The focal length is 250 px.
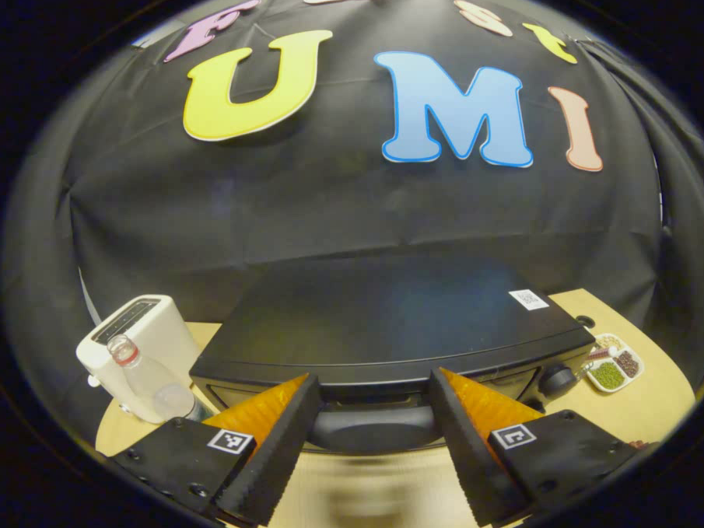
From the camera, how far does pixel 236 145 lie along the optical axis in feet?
1.282

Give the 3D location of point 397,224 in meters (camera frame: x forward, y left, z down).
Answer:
(0.458, -0.086, -0.085)

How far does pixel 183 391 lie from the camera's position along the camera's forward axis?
0.178m

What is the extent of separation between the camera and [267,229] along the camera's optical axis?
45.6 centimetres

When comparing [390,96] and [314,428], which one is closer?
[314,428]

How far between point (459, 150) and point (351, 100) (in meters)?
0.233

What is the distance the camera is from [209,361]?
6.29 inches

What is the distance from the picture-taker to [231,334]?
19.6cm

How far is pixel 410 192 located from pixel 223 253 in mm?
396

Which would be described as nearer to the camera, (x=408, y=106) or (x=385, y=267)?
(x=385, y=267)

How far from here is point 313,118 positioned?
1.250ft

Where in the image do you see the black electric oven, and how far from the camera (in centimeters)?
(383, 325), 19.6 centimeters

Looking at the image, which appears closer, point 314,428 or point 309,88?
point 314,428

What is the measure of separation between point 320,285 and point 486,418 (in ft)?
0.752

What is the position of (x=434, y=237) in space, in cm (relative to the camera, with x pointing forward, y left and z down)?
(46.6, -16.1, -6.0)

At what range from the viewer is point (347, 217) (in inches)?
17.82

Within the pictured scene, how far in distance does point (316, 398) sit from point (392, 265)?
0.219 meters

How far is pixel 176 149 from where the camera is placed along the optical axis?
376 millimetres

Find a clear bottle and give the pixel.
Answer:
[141,376]

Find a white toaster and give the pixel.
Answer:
(145,343)
